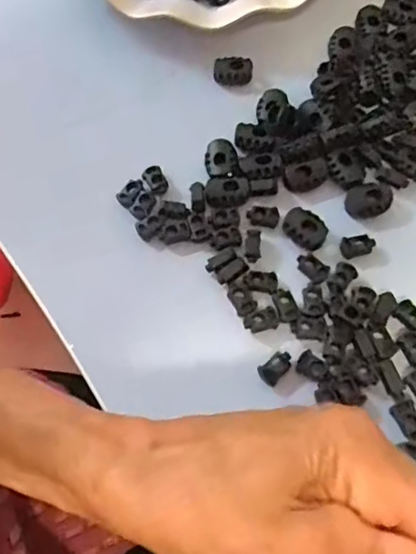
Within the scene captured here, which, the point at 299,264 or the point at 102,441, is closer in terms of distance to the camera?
the point at 102,441

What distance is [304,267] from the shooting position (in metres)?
0.277

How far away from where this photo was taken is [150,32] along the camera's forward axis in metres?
0.330

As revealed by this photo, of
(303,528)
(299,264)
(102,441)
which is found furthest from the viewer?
(299,264)

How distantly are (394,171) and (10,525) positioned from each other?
281mm

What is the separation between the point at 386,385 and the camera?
0.257 metres

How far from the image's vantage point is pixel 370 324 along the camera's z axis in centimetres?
26.7

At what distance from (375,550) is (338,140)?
7.25 inches

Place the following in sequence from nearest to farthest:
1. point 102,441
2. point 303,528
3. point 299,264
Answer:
point 303,528 < point 102,441 < point 299,264

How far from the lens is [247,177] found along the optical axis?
0.290 meters

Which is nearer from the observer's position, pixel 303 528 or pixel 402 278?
pixel 303 528

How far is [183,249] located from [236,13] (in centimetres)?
13.6

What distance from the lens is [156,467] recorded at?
19.0 cm

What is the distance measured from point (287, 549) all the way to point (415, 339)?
0.122 meters

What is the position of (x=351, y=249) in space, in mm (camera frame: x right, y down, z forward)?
(67, -13, 280)

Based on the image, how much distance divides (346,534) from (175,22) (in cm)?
26.1

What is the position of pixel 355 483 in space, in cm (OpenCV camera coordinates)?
(4.5, 6.2, 18.9)

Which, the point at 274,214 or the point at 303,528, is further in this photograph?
the point at 274,214

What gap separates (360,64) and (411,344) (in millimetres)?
152

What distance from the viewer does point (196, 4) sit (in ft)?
1.050

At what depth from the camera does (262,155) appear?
0.295 meters

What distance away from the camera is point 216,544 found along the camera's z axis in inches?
7.07

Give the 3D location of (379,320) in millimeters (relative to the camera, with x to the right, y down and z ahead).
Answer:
(76, 18, 267)
